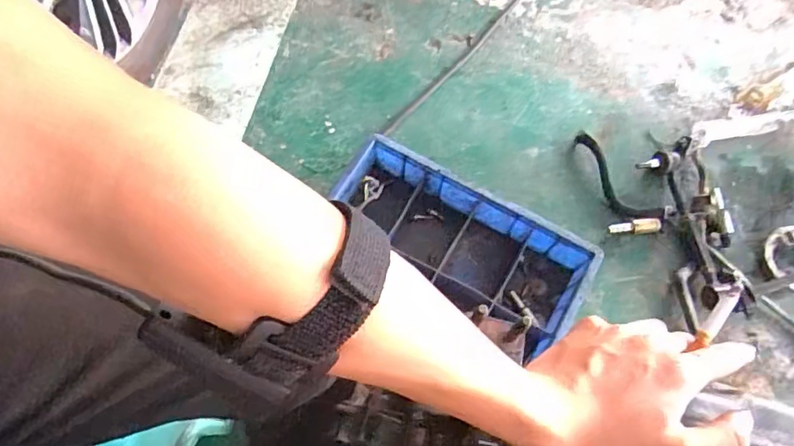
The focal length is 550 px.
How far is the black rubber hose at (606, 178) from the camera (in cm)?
101.0
